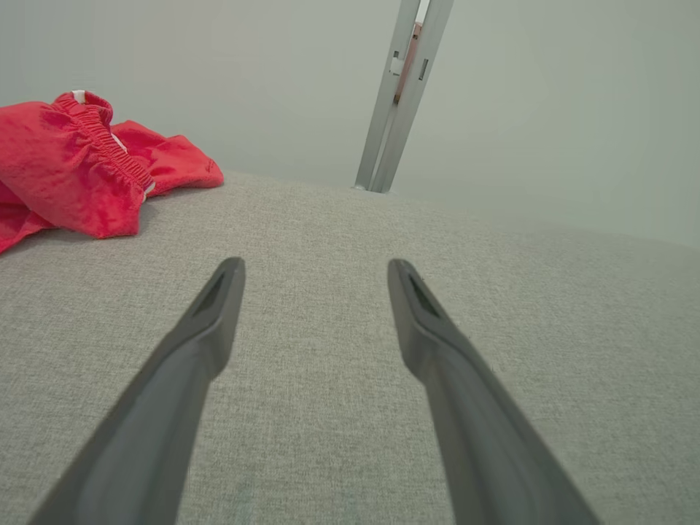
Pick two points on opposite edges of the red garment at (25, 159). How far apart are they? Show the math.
Physical span ≈ 8.7 cm
Edge pixels: (16, 105), (38, 230)
Span in pixels = sqrt((38 - 16)^2 + (230 - 105)^2) = 127 px
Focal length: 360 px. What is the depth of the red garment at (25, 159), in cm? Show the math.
Depth = focal length * physical span / span in pixels = 360 * 8.7 / 127 = 24.7 cm
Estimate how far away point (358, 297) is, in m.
0.266
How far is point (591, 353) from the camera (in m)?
0.260
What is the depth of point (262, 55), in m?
0.623
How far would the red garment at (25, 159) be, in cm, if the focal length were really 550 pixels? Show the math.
Depth = focal length * physical span / span in pixels = 550 * 8.7 / 127 = 37.7 cm
